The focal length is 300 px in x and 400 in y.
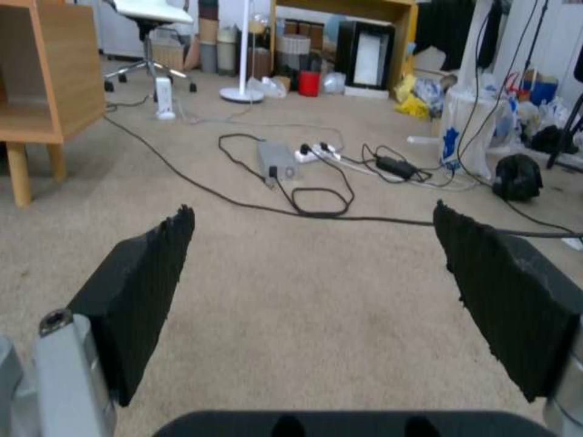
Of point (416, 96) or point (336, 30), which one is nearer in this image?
point (416, 96)

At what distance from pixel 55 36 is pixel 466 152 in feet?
5.013

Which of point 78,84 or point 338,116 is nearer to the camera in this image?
point 78,84

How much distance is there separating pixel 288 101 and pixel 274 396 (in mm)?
2071

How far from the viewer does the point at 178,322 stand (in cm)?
55.2

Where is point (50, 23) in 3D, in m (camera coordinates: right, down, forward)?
(-0.577, -0.346, 0.700)

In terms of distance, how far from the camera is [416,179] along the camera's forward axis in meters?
1.268

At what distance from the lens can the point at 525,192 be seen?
117.8 centimetres

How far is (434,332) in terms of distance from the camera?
598mm

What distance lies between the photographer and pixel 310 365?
509 millimetres

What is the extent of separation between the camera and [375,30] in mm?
2860

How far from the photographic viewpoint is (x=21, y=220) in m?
0.758

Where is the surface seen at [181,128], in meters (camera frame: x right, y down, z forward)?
(-0.573, -0.344, 1.514)

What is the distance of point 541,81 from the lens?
2604mm

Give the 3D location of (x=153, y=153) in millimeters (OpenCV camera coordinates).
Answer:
(-570, -197, 1203)

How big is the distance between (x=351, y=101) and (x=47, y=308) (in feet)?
8.127

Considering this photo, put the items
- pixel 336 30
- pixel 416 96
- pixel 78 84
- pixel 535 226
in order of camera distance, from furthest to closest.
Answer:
pixel 336 30 > pixel 416 96 > pixel 535 226 > pixel 78 84

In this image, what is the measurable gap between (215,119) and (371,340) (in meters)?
1.406

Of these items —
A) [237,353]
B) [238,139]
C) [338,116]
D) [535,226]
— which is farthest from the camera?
[338,116]

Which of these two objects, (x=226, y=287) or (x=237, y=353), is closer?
(x=237, y=353)

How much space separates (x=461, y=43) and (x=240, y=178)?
3530mm

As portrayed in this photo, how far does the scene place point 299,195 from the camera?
3.378 ft

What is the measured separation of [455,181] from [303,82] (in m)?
1.595
